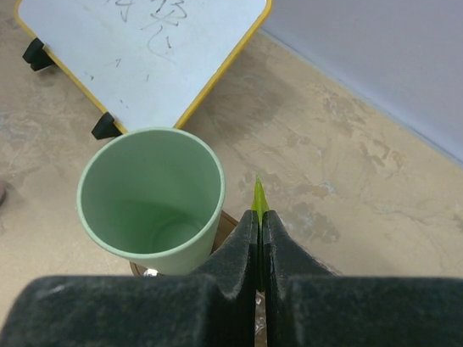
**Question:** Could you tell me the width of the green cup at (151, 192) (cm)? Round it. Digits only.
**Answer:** 9

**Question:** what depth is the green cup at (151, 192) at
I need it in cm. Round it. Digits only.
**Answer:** 27

